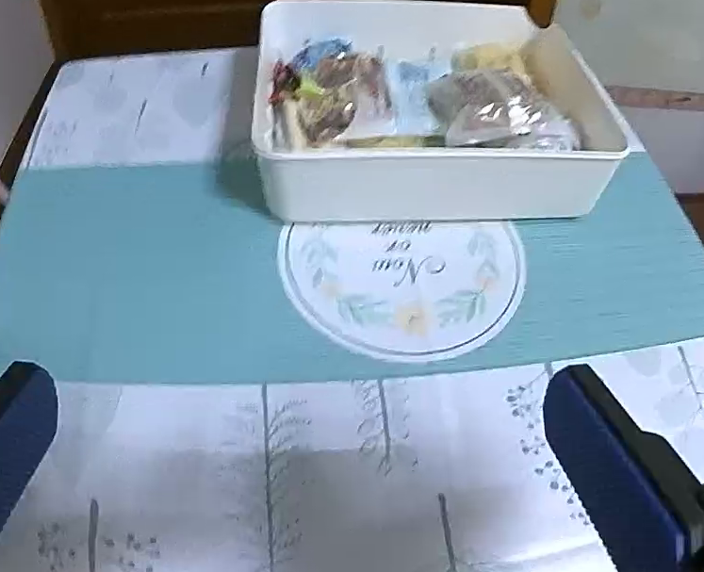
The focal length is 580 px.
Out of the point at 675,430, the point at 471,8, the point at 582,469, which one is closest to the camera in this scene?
the point at 582,469

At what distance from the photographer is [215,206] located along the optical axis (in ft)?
1.599

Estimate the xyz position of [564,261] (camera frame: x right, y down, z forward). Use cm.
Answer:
(18.2, -1.7, 47.4)

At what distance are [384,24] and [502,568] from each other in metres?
0.519

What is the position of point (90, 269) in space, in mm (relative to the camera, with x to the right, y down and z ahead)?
(-212, -9, 440)

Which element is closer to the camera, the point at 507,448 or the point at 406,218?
the point at 507,448

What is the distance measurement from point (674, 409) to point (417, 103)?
0.352 meters

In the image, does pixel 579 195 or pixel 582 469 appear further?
pixel 579 195

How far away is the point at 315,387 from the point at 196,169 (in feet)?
0.800

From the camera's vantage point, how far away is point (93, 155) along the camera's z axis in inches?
20.34

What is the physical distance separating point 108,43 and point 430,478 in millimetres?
1718

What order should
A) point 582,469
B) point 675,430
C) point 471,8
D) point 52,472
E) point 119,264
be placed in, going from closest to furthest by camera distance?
point 582,469
point 52,472
point 675,430
point 119,264
point 471,8

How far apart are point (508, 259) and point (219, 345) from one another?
9.55 inches

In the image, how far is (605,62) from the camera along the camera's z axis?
43.19 inches

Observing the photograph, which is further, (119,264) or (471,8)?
(471,8)

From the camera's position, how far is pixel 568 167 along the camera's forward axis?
0.437m

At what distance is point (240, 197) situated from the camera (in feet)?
1.626

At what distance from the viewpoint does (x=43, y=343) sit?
15.59 inches

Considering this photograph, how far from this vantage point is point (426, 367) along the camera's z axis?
41.1cm

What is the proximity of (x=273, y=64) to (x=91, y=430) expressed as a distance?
15.35 inches

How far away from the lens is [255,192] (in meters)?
0.500

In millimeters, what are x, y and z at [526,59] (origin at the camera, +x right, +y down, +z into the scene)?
(205, -251, 607)

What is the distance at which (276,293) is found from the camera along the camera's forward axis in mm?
440
